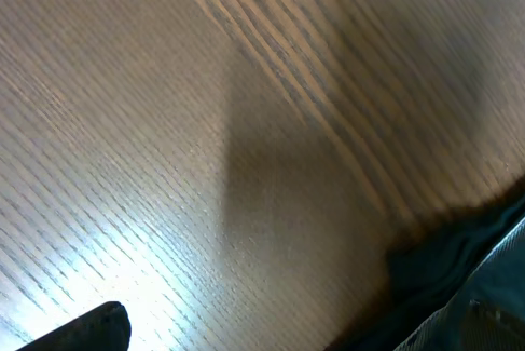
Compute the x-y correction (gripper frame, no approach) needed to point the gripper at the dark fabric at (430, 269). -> 8.7 cm to the right and 7.0 cm down
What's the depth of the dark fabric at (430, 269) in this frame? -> around 22.6 cm
